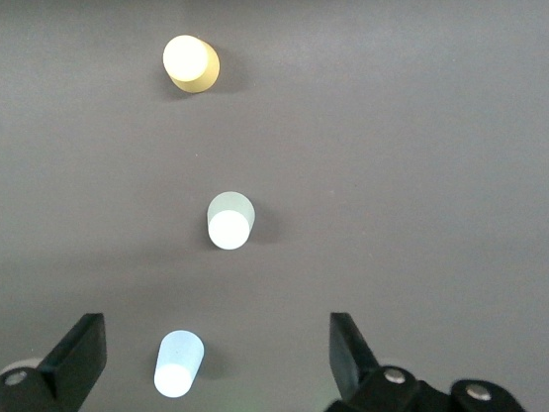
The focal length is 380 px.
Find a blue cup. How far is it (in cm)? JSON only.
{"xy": [179, 362], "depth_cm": 57.7}
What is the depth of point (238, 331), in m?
0.645
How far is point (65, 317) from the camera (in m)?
0.648
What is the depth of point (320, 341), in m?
0.645
